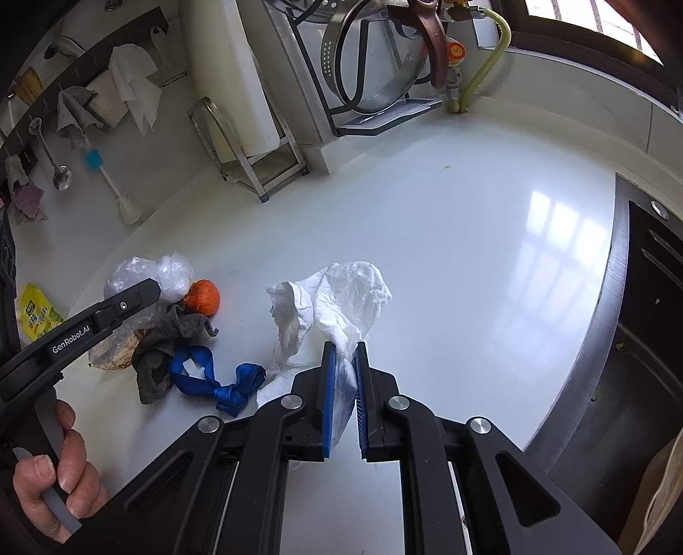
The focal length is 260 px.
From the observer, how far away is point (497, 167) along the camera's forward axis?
238 mm

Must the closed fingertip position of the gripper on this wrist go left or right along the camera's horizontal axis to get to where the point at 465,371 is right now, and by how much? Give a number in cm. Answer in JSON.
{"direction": "right", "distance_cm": 6.8}

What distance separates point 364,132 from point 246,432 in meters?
0.304

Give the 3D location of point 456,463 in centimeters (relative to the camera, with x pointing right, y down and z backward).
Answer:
(3.4, 5.2, -6.1)

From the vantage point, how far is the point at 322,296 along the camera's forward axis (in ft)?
0.443

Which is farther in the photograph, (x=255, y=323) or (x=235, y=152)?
(x=235, y=152)

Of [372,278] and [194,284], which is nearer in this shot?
[372,278]

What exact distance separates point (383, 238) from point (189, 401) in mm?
210

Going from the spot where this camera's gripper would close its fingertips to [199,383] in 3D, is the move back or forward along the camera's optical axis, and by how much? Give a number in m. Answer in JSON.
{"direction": "forward", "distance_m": 0.033}

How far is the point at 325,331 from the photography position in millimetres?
124

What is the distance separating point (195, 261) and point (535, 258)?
35.7cm

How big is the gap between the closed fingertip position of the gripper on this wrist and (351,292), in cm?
3.7

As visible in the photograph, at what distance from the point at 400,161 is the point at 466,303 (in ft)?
0.717

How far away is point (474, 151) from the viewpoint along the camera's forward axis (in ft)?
0.890

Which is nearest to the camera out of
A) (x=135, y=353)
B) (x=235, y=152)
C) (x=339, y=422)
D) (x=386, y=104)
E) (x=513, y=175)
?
(x=339, y=422)

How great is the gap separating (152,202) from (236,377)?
441 millimetres

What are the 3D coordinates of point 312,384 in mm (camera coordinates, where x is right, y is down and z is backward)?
(-11, 33, -88)

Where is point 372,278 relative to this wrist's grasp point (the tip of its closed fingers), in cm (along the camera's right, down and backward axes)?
(1.4, -4.3, -0.5)

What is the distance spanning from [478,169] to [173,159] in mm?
507

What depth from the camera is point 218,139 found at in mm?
327

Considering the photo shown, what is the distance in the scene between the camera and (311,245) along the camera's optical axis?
23.8 centimetres

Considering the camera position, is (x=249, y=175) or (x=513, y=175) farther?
(x=249, y=175)

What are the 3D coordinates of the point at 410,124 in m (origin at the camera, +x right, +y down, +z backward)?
(0.112, -0.278, -0.363)

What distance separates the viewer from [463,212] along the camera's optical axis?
20.8 centimetres

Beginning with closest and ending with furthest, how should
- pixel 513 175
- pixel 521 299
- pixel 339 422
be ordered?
pixel 339 422 → pixel 521 299 → pixel 513 175

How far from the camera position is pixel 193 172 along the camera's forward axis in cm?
41.8

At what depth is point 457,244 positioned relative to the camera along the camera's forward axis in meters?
0.189
